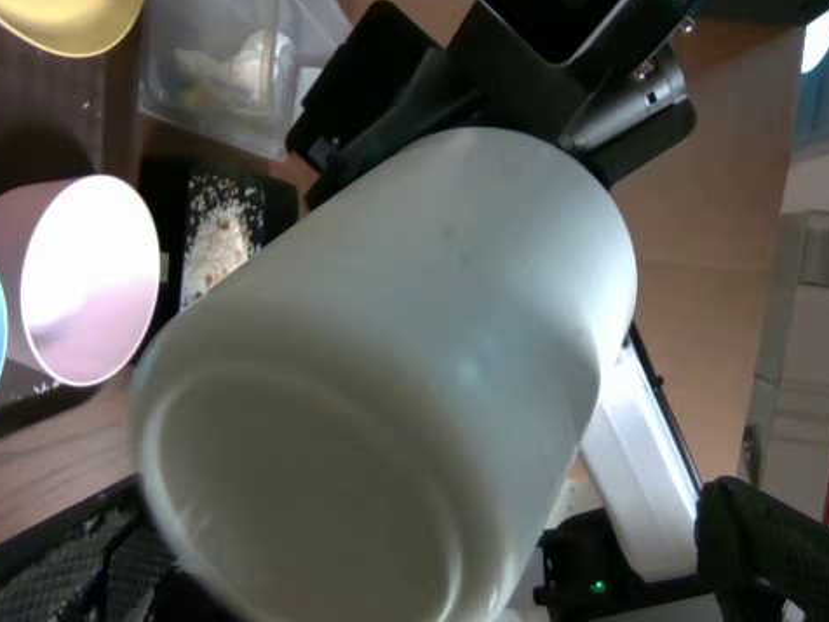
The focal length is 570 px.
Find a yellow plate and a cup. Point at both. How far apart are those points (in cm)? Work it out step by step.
Yellow plate: at (75, 27), depth ≈ 33.2 cm
Cup: at (63, 230), depth ≈ 33.4 cm
Difference across the image ≈ 12.1 cm
Depth difference = 33.4 - 33.2 = 0.2 cm
Total distance = √(difference across the image² + depth difference²) = √(12.1² + 0.2²) = 12.1 cm
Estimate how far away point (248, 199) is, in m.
0.617
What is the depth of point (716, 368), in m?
0.966
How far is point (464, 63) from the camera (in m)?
0.176
